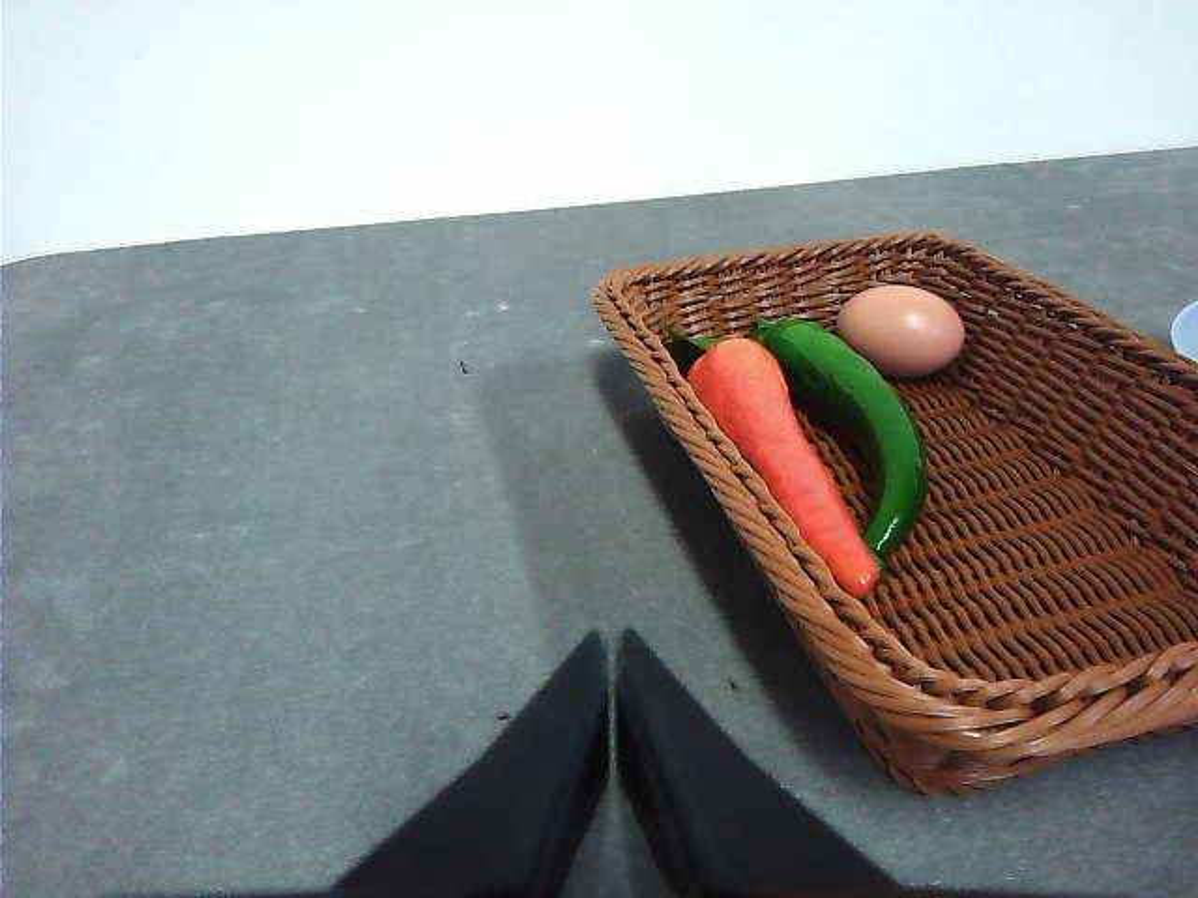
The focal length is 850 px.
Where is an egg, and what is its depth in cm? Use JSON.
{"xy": [901, 330], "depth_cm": 40.3}
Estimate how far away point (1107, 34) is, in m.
0.76
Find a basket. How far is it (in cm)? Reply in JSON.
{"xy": [1051, 637], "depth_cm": 27.5}
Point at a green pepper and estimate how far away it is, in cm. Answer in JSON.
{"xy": [867, 410], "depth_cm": 34.7}
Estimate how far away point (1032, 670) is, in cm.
26.4
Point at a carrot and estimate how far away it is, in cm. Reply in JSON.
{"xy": [779, 449], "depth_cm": 31.7}
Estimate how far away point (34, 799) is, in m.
0.25
